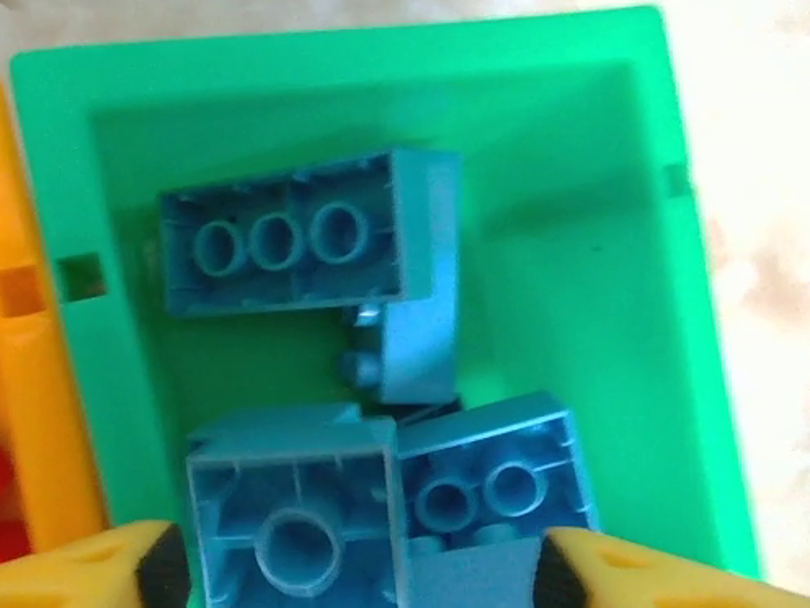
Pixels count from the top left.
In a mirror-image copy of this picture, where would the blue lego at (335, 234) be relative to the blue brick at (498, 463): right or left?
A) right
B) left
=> A
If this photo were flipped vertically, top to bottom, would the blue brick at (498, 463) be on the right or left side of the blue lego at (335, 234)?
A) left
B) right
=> B
